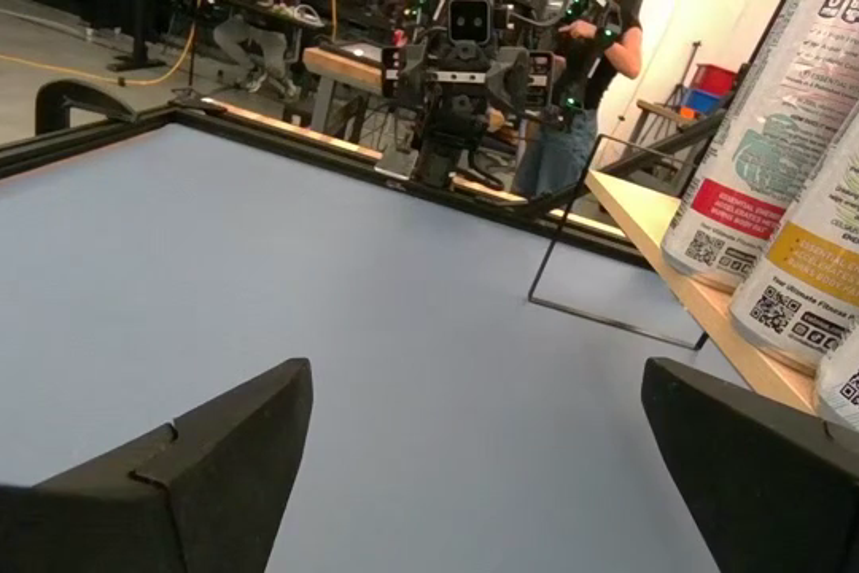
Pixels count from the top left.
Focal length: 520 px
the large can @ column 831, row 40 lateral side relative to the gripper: Right
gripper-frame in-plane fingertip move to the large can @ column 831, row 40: Right: 163 millimeters, up: 83 millimeters
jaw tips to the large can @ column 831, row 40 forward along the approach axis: 150 millimeters
